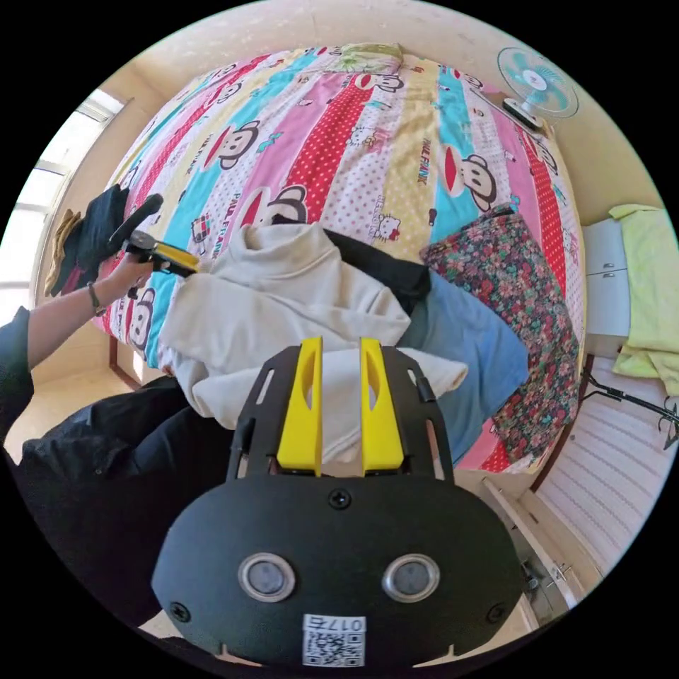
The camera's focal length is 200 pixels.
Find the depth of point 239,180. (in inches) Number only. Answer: 12.4
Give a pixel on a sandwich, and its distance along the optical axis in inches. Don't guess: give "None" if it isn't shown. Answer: None
